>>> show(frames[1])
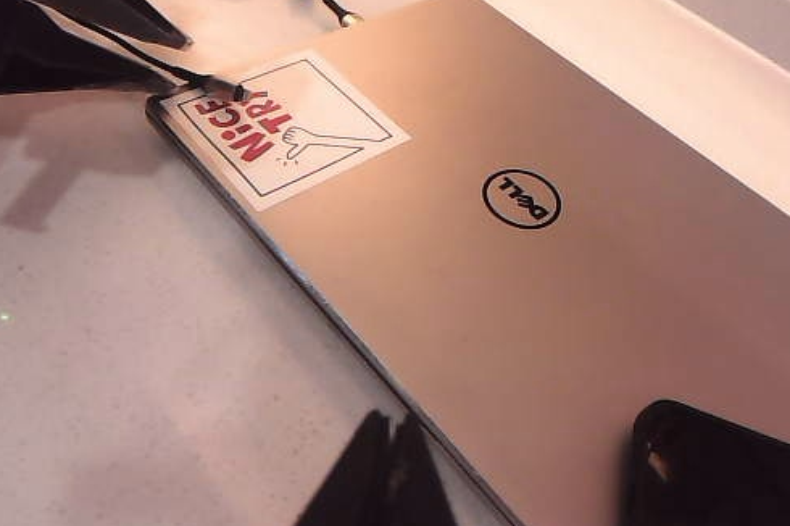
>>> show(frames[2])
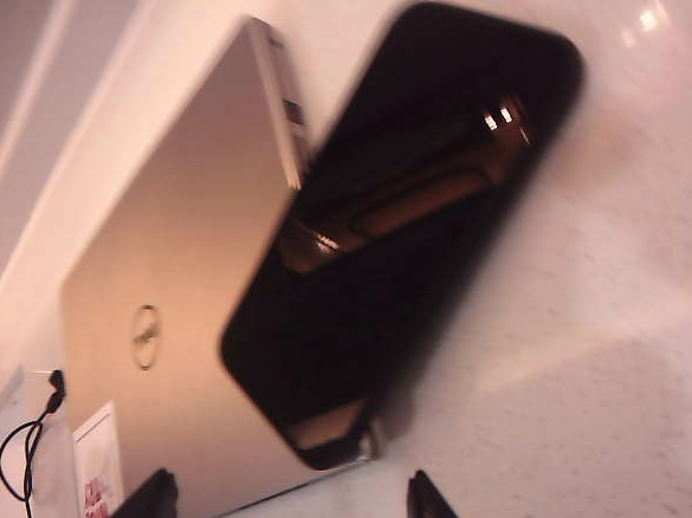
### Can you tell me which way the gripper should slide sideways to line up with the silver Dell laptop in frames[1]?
right

